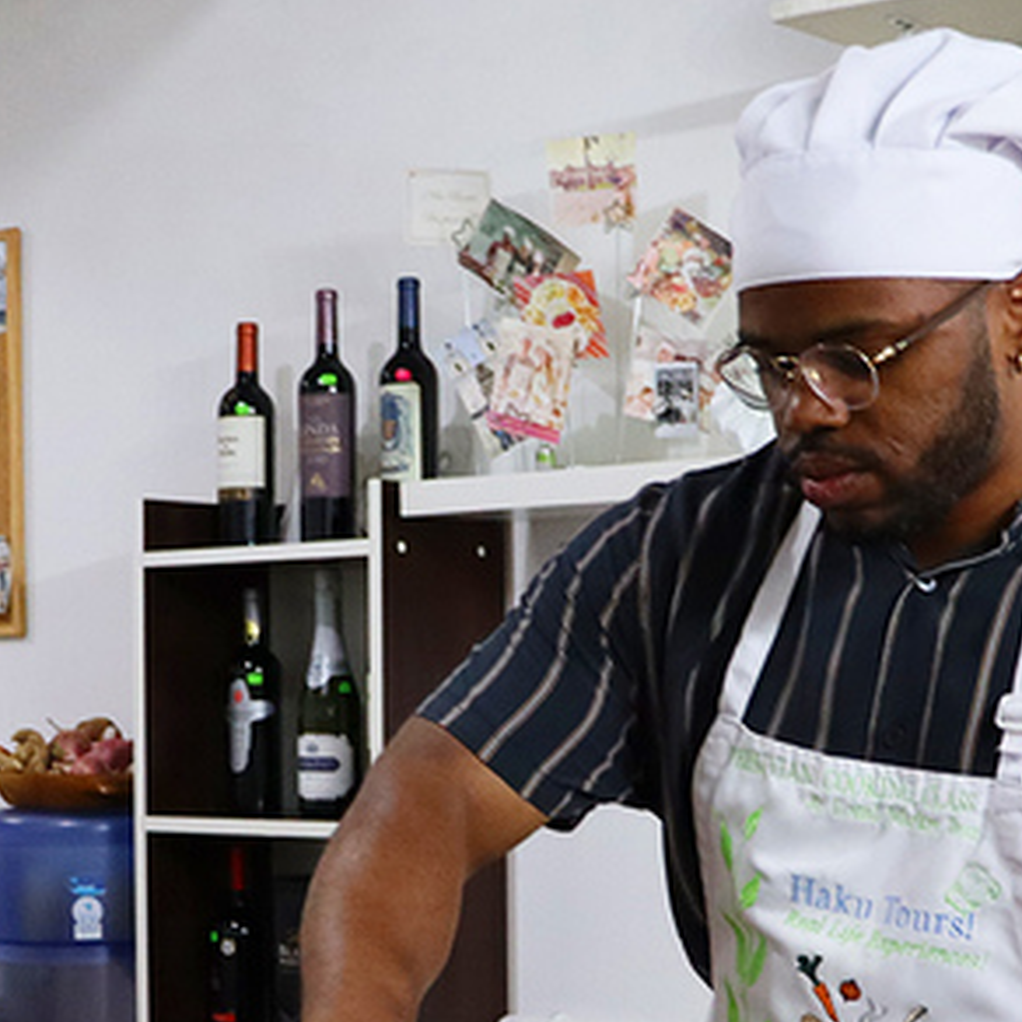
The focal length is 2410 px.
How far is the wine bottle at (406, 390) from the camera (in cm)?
380.7
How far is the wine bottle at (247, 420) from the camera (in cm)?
389.6
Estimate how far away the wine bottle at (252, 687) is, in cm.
399.2
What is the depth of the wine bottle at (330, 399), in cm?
385.7
